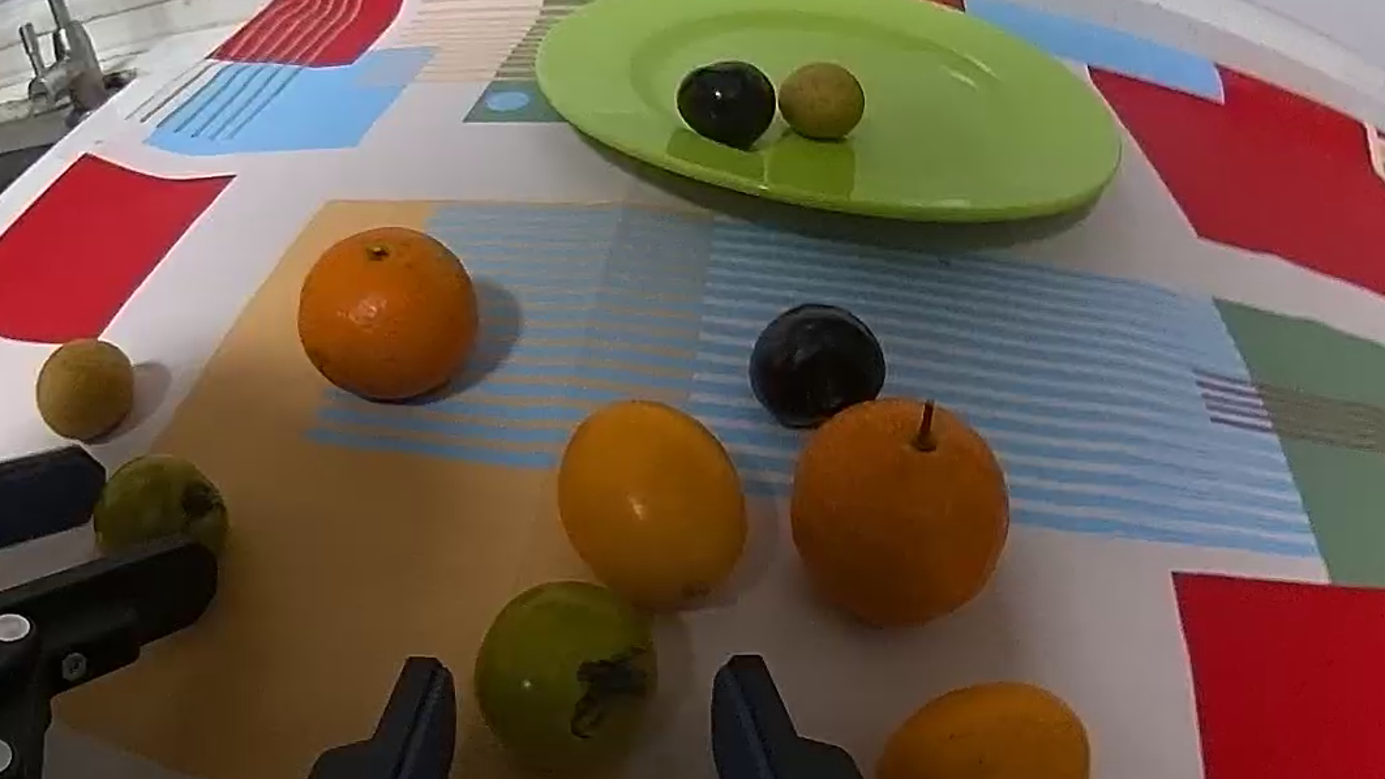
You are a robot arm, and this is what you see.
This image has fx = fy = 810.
Reading the photo row by row from the bottom, which of the green fruit near column 158, row 505 or the loose plum would you reach first?
The green fruit.
If I crop a thin strip at a time from the left side, which of the green fruit near column 158, row 505 or the loose plum stays in the picture longer?
The loose plum.
Measured horizontally, which is nearer the left border of the photo: the loose plum or the green fruit near column 158, row 505?
The green fruit.
If only the left half of the picture were blacked out, would the green plate near column 963, row 152 be mostly blacked out too?
No.
To slip past the green plate near column 963, row 152 without contact, should the gripper travel along the left or right part of the frame?
Left.
